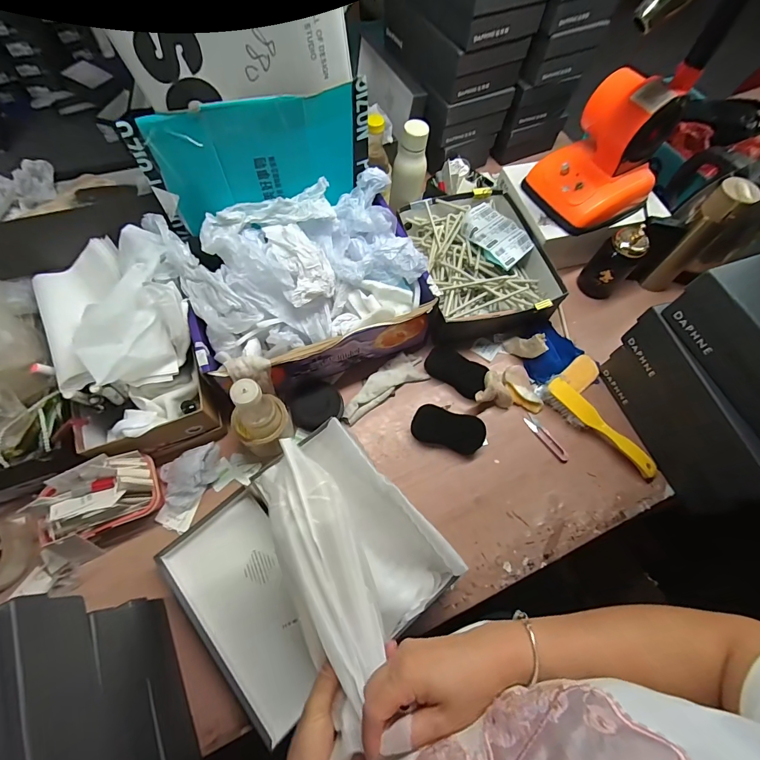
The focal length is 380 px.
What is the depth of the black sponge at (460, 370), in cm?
73.6
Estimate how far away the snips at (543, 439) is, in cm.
69.9
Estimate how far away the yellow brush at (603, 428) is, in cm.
68.7
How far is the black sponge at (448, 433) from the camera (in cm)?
68.7
